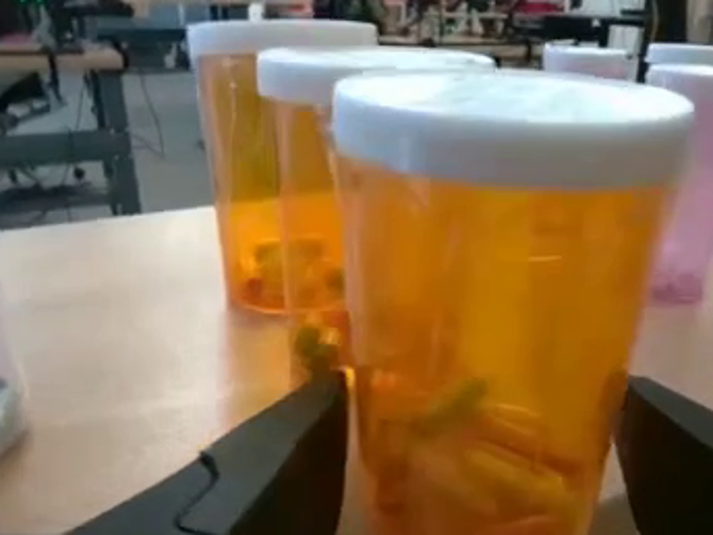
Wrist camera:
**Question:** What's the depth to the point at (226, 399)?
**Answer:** 142 millimeters

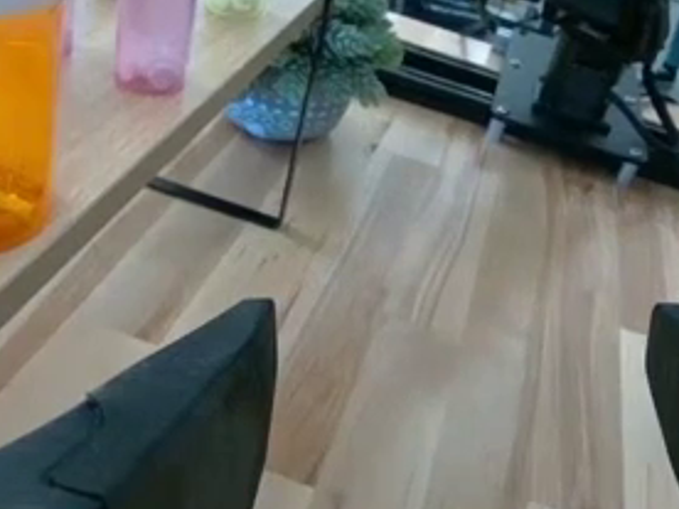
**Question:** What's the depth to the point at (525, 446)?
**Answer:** 376 millimeters

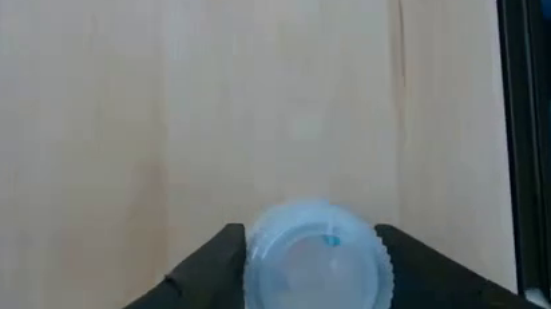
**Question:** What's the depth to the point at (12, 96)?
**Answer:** 158 millimeters

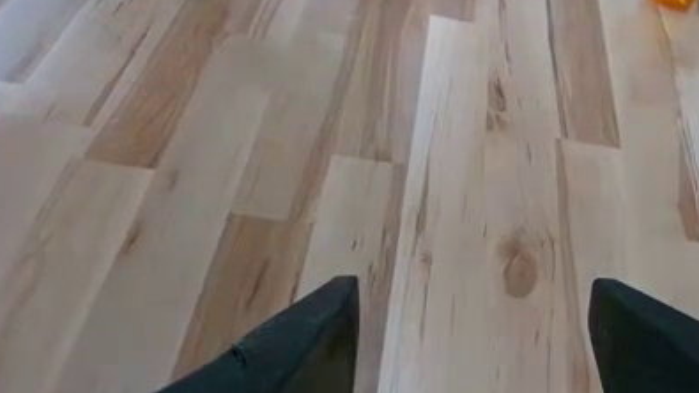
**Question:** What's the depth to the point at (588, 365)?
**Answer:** 266 millimeters

